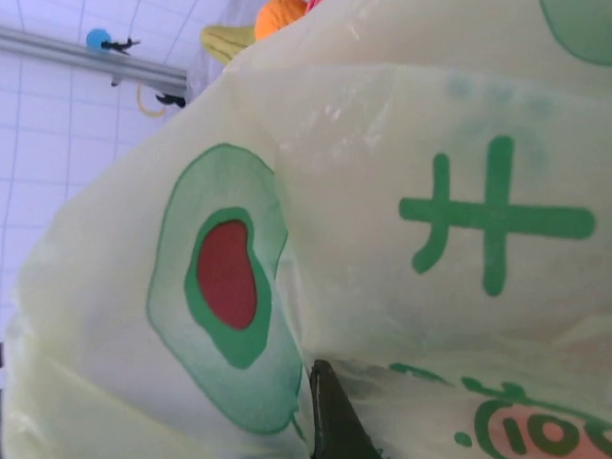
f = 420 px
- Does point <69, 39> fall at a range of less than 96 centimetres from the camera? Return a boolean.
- True
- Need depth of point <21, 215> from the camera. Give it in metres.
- Maybe 0.703 metres.
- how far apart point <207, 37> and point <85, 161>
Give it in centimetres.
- It comes to 49.4 centimetres.
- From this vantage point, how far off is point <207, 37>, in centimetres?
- That's 38.9 centimetres.
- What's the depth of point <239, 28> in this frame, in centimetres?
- I'd estimate 39.4 centimetres.
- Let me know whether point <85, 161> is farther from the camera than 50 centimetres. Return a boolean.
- True
